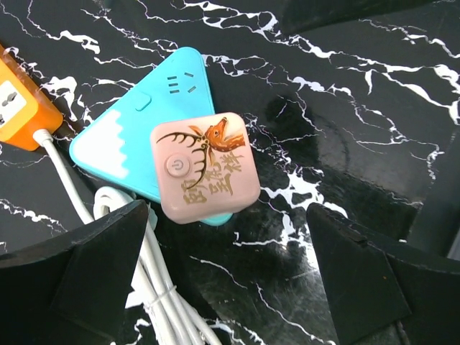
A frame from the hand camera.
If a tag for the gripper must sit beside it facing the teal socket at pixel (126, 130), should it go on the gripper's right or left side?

Left

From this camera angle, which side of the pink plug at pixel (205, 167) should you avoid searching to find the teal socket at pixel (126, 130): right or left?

Right

